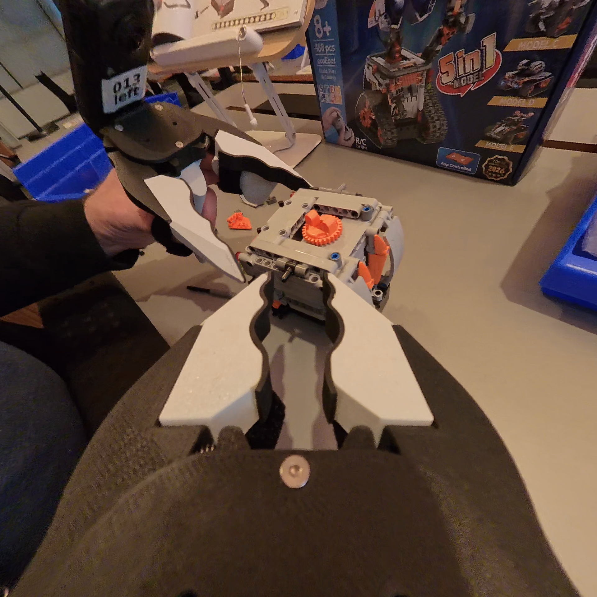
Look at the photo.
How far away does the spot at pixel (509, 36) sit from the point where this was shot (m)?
0.222
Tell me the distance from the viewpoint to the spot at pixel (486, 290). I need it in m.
0.235
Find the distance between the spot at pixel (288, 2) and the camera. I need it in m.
0.281
